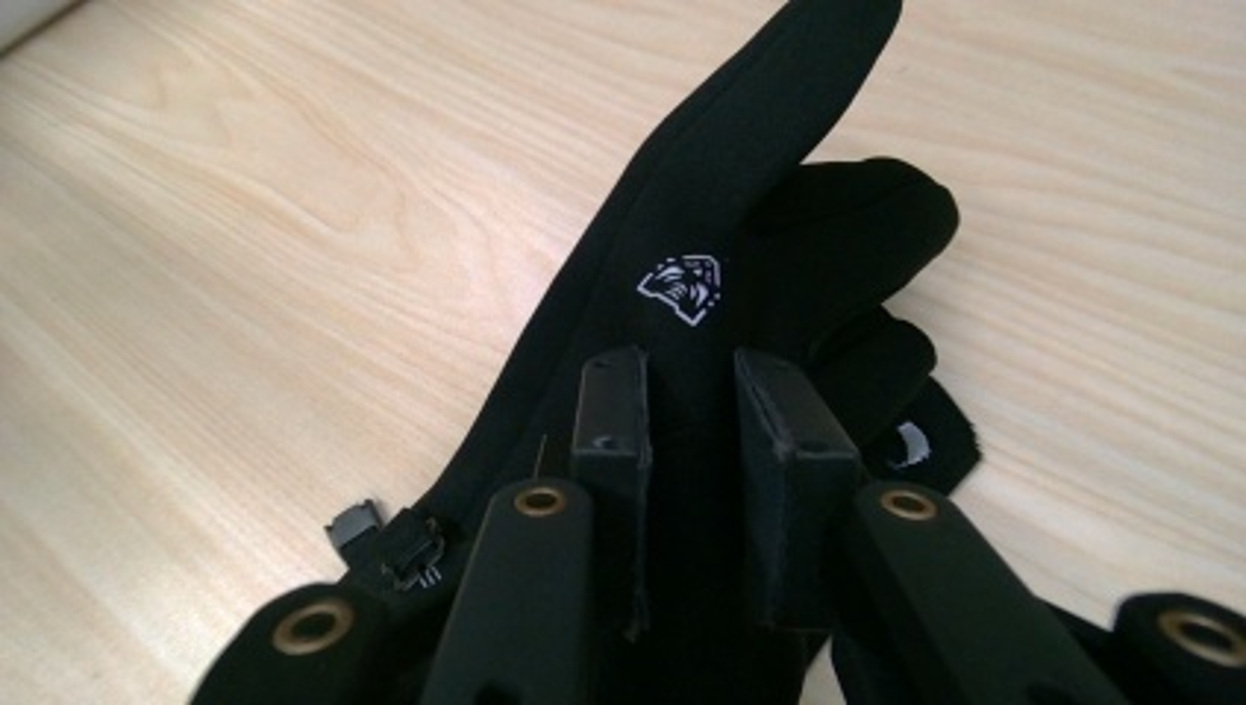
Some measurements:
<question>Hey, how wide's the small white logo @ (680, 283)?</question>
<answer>10 millimeters</answer>
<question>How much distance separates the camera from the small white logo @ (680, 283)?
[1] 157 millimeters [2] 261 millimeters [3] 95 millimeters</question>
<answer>3</answer>
